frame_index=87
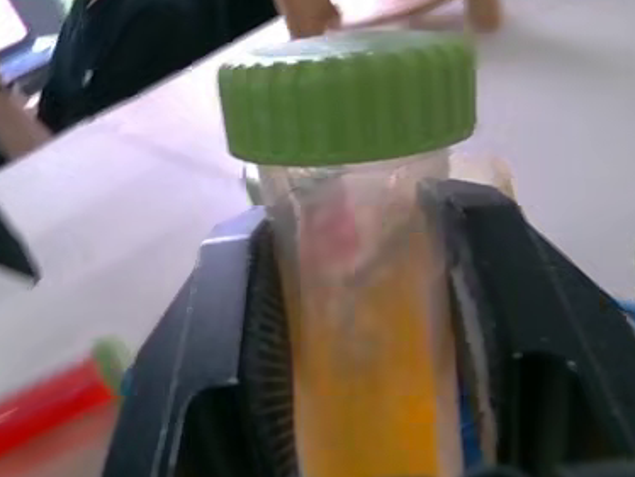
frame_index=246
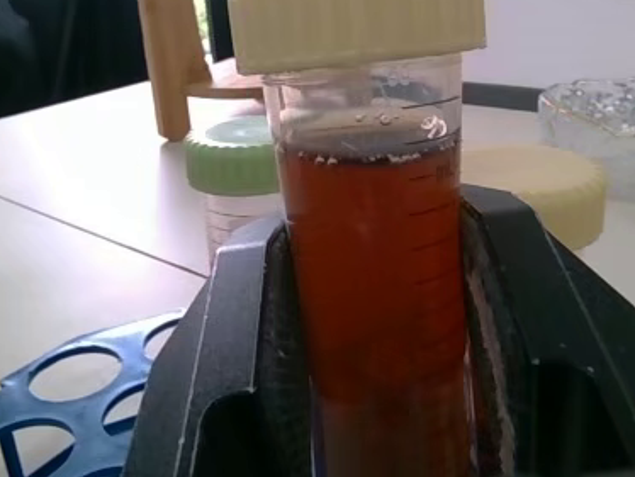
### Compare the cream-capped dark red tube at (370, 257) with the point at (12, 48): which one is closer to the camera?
The cream-capped dark red tube at (370, 257)

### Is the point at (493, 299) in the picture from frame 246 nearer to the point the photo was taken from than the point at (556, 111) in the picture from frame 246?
Yes

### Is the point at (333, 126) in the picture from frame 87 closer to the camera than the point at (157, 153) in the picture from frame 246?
Yes

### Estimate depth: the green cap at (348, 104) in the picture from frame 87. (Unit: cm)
Roughly 8.2 centimeters

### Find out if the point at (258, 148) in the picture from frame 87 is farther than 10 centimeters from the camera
No

